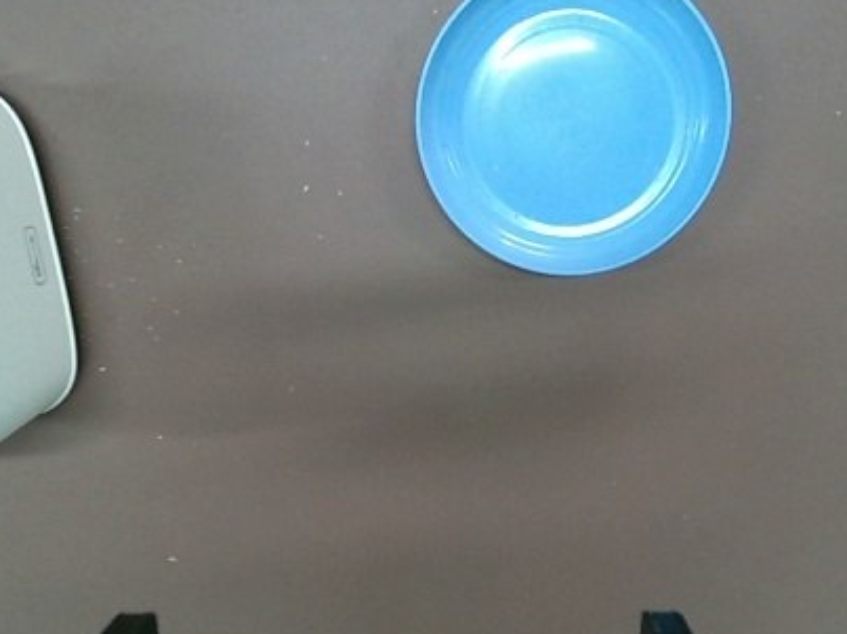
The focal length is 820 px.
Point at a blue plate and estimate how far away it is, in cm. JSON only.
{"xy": [576, 97], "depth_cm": 52.5}
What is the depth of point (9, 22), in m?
0.52
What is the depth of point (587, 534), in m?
0.61
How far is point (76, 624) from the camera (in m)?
0.64
